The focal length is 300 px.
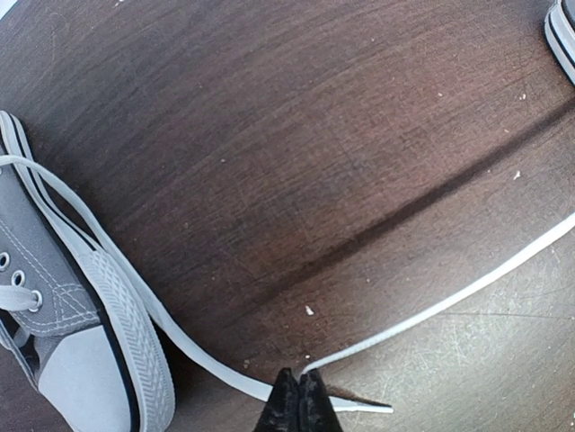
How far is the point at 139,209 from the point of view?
0.452 feet

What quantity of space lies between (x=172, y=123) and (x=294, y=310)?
0.109 meters

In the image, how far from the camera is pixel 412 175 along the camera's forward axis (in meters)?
0.127

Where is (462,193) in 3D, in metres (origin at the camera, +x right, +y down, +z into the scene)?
(0.077, -0.015, 0.125)

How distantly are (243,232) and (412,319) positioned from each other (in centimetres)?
8.6

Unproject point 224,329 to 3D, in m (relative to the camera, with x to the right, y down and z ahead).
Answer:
(-0.033, 0.048, 0.131)

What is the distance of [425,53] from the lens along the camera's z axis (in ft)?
0.425

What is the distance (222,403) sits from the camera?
5.08 inches

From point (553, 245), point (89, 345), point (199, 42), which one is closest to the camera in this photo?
point (89, 345)

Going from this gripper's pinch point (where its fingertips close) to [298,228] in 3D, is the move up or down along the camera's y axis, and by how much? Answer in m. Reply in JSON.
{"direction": "up", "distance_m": 0.052}

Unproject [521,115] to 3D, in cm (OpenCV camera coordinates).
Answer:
(12.1, -5.8, 12.3)

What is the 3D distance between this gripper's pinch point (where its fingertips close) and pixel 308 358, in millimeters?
35

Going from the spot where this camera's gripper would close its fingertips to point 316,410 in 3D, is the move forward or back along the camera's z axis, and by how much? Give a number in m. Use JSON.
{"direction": "back", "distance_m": 0.026}

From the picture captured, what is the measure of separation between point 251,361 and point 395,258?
8.0cm

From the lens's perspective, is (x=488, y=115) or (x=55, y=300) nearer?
(x=55, y=300)

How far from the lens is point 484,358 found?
0.391 feet

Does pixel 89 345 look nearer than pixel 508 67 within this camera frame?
Yes

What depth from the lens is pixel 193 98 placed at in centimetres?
13.9

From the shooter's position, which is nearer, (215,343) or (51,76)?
(215,343)

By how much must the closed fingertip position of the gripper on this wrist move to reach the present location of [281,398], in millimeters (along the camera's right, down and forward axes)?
(-5, -6, -20)

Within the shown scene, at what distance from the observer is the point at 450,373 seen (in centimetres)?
12.0

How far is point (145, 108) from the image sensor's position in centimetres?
14.1

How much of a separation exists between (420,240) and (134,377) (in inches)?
5.30

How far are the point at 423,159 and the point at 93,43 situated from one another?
0.717 feet

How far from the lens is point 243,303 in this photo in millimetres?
131

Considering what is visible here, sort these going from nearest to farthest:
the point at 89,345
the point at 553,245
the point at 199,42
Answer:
the point at 89,345, the point at 553,245, the point at 199,42

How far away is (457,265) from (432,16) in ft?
0.443
